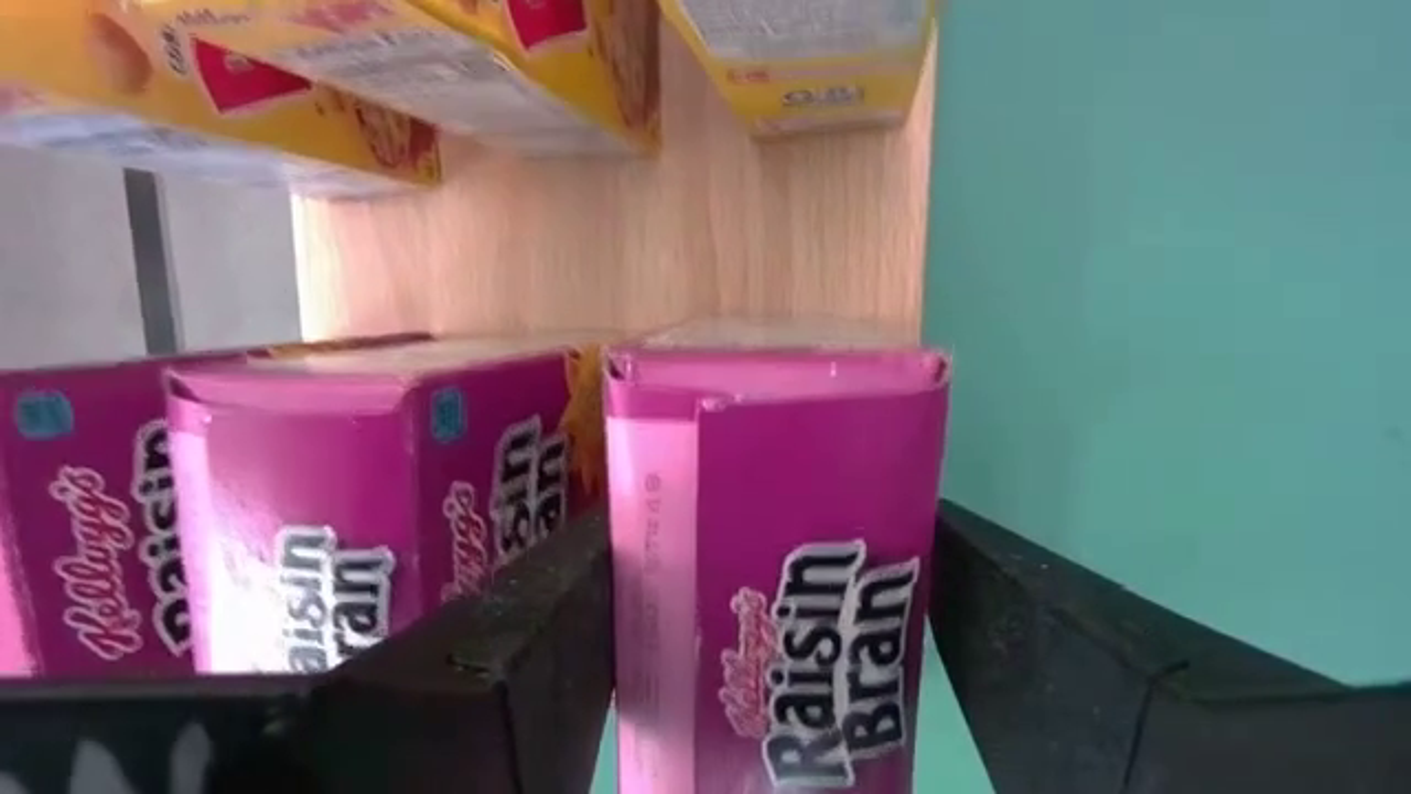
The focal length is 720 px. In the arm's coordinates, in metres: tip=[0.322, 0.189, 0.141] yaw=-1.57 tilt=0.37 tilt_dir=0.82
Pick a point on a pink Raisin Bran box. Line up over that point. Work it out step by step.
Pink Raisin Bran box: pixel (777, 444)
Spot straight below the gripper: (777, 528)
Error right in the picture: about 0.005 m
Error up in the picture: about 0.018 m
Picture right, in the arm's axes = (cos(yaw), sin(yaw)) = (cos(-1.57), sin(-1.57)) = (0.001, -1.000)
Picture up, in the arm's axes = (-sin(yaw), cos(yaw)) = (1.000, 0.001)
Move = error right * picture right + error up * picture up = 0.005 * (0.001, -1.000) + 0.018 * (1.000, 0.001) = (0.018, -0.005) m
New position = tip + move = (0.322, 0.189) + (0.018, -0.005) = (0.340, 0.184) m
Length of the move = sqrt(0.018^2 + (-0.005)^2) = 0.019 m
Lined up before moving (within 0.02 m)? 0.019 < 0.02, so yes
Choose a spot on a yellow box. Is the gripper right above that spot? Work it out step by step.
Yellow box: pixel (120, 89)
Spot straight below the gripper: (777, 528)
Error right in the picture: about -0.115 m
Error up in the picture: about 0.073 m
Picture right, in the arm's axes = (cos(yaw), sin(yaw)) = (cos(-1.57), sin(-1.57)) = (0.001, -1.000)
Picture up, in the arm's axes = (-sin(yaw), cos(yaw)) = (1.000, 0.001)
Move = error right * picture right + error up * picture up = -0.115 * (0.001, -1.000) + 0.073 * (1.000, 0.001) = (0.073, 0.115) m
New position = tip + move = (0.322, 0.189) + (0.073, 0.115) = (0.395, 0.304) m
Length of the move = sqrt(0.073^2 + 0.115^2) = 0.136 m
Lined up (within 0.02 m)? 0.136 >= 0.02, so no
